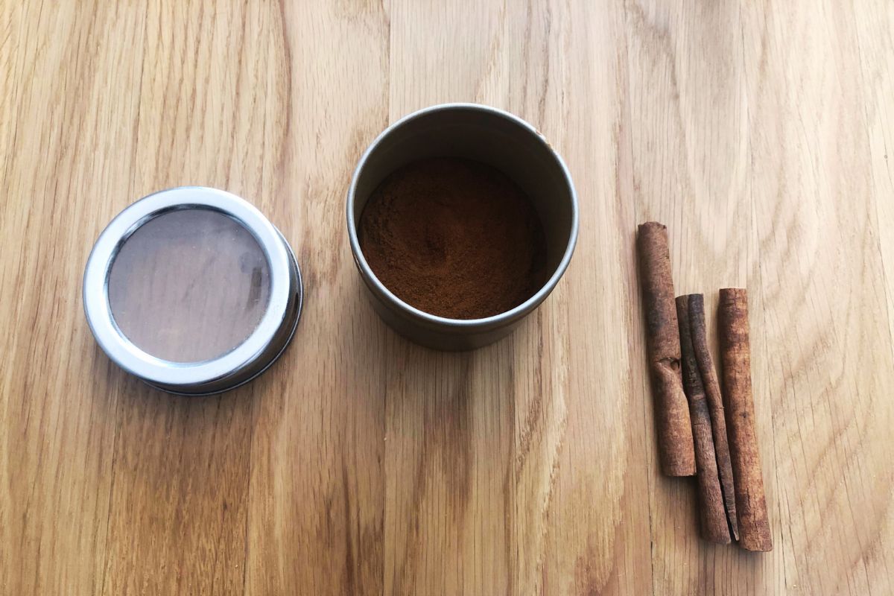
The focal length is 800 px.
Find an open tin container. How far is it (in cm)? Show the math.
Position in the image: (489, 150)
Endpoints: (441, 349), (486, 106)
Apparent size = √((486 - 441)² + (349 - 106)²) = 247 px
True size ≈ 6.9 cm
Distance = focal length · true size / apparent size = 800 · 6.9 / 247 = 22.3 cm
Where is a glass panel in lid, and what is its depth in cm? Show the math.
Position in the image: (188, 285)
Endpoints: (112, 312), (265, 260)
Apparent size = √((265 - 112)² + (312 - 260)²) = 162 px
True size ≈ 4.8 cm
Distance = focal length · true size / apparent size = 800 · 4.8 / 162 = 23.7 cm
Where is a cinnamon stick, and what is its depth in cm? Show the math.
Position in the image: (742, 420)
Endpoints: (729, 287), (755, 549)
Apparent size = √((755 - 729)² + (549 - 287)²) = 263 px
True size ≈ 8.1 cm
Distance = focal length · true size / apparent size = 800 · 8.1 / 263 = 24.6 cm
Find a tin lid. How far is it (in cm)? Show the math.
Position in the image: (192, 290)
Endpoints: (85, 271), (299, 312)
Apparent size = √((299 - 85)² + (312 - 271)²) = 218 px
True size ≈ 6.5 cm
Distance = focal length · true size / apparent size = 800 · 6.5 / 218 = 23.9 cm
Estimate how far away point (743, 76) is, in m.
0.268
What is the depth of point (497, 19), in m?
0.265
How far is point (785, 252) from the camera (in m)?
0.262
